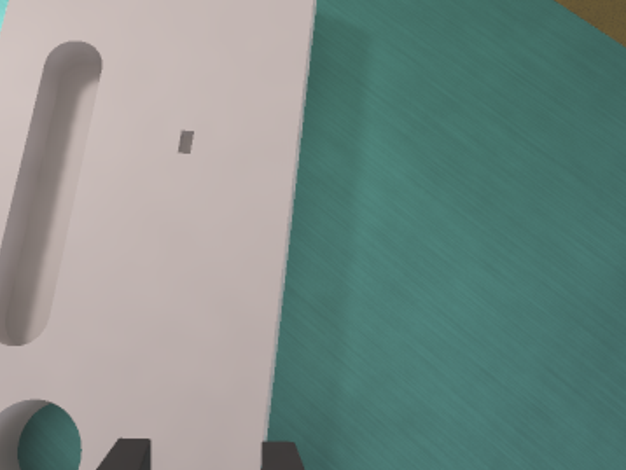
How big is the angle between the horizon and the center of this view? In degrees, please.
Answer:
76
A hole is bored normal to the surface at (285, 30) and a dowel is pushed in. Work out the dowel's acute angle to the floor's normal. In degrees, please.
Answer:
0
